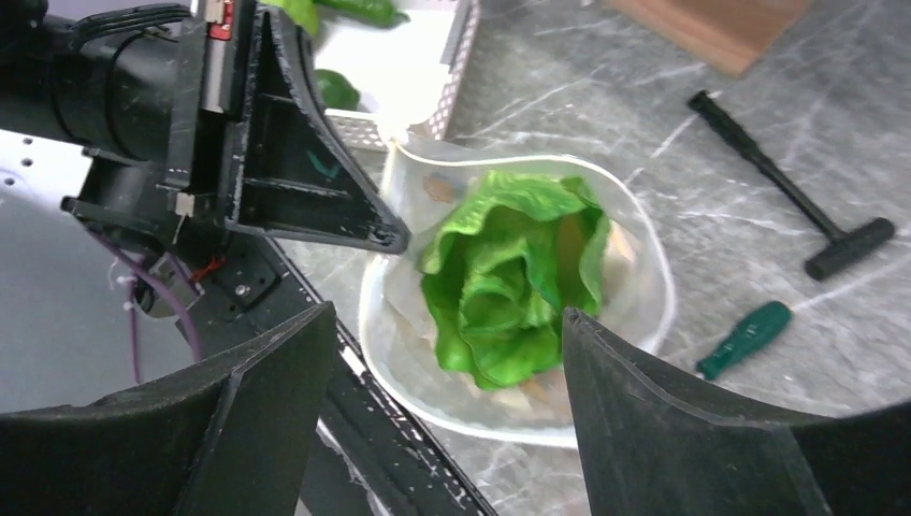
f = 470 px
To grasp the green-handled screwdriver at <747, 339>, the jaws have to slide right.
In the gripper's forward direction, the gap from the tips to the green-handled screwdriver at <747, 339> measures 10.9 cm.
